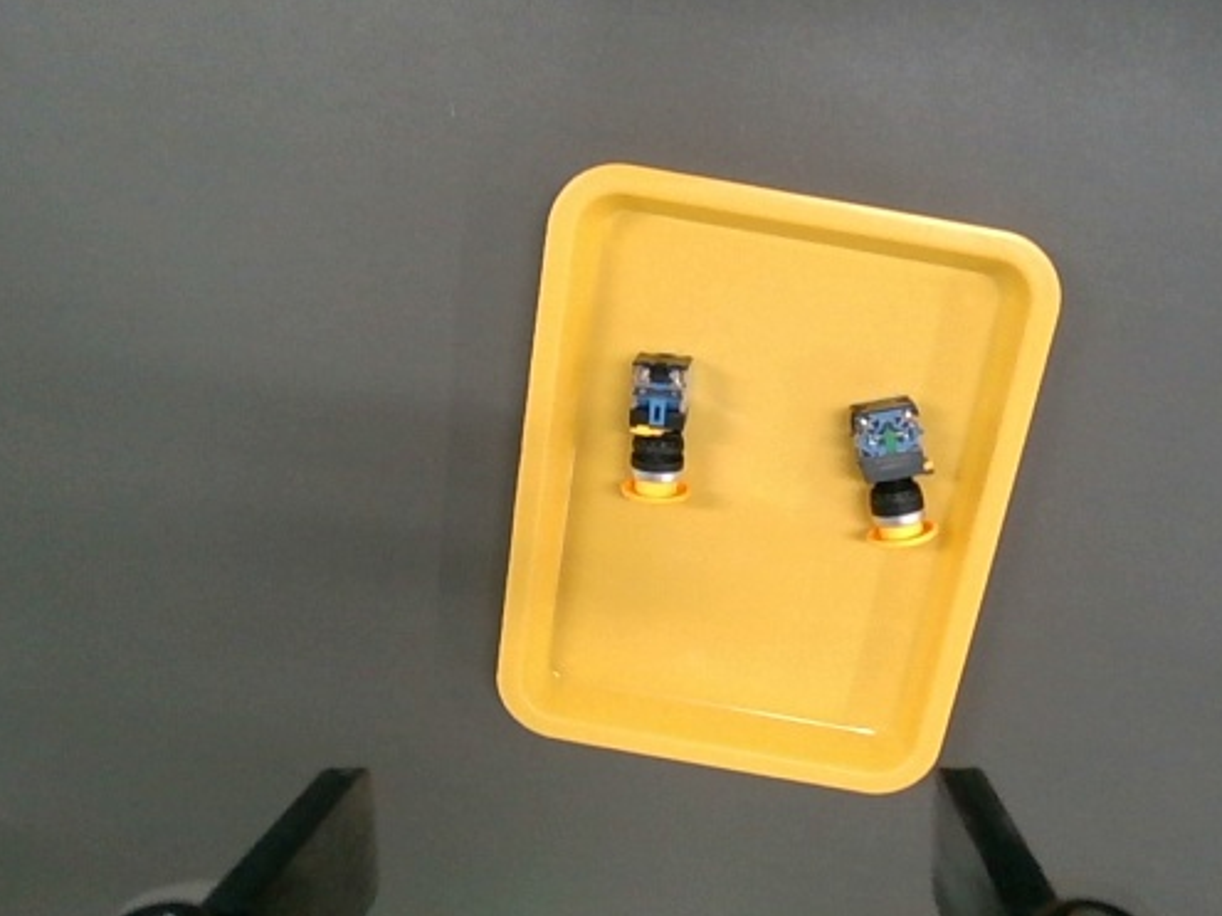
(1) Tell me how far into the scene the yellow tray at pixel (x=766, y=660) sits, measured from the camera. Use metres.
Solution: 0.579 metres
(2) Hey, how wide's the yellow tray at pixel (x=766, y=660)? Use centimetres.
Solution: 26.3 centimetres
